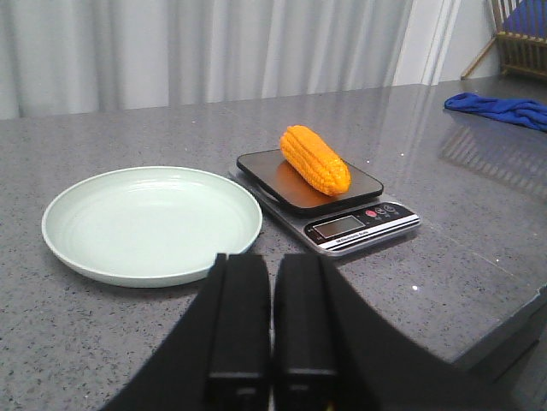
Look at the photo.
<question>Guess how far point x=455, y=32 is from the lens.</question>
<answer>116.3 centimeters.</answer>
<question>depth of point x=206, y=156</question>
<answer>59.7 centimeters.</answer>
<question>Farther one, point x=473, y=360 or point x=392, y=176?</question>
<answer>Point x=392, y=176.</answer>
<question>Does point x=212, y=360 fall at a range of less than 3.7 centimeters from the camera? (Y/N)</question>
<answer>N.</answer>
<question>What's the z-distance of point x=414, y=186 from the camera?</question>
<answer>56.9 centimeters.</answer>
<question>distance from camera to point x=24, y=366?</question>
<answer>27.0 centimeters.</answer>
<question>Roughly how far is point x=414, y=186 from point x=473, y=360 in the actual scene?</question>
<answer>27.3 centimeters.</answer>
